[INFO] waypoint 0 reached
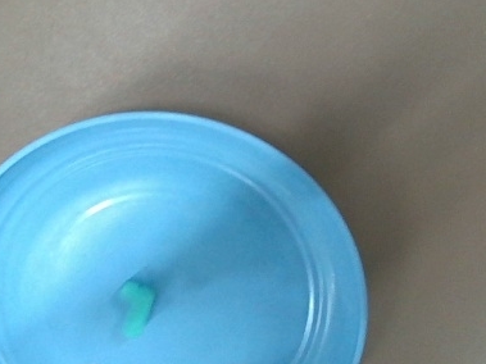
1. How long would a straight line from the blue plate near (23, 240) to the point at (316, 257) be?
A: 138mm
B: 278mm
A: 138mm
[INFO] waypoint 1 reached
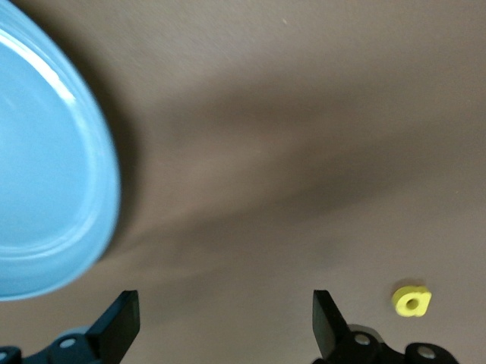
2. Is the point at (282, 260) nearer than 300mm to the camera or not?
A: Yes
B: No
A: Yes
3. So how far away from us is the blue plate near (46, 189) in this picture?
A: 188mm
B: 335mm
A: 188mm
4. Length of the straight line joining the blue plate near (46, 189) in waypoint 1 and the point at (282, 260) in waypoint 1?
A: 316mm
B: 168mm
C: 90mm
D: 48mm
B: 168mm
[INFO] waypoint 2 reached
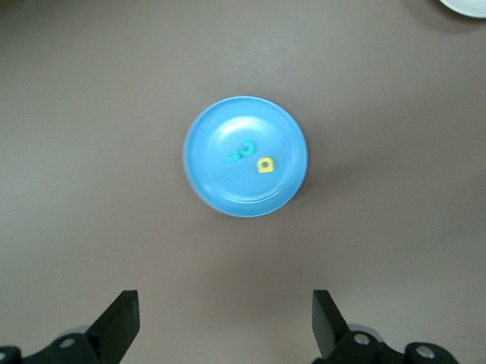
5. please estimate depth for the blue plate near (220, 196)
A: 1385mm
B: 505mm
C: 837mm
B: 505mm
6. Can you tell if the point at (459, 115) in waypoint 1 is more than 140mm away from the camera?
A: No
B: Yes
B: Yes
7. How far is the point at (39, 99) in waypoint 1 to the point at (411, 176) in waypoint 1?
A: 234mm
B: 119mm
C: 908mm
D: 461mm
A: 234mm
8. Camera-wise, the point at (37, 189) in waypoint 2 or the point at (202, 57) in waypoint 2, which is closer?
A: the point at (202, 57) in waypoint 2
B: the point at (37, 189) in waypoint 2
A: the point at (202, 57) in waypoint 2
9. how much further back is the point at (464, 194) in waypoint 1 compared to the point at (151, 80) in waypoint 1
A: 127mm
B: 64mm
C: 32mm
C: 32mm
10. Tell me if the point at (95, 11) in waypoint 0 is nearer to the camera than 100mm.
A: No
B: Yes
A: No
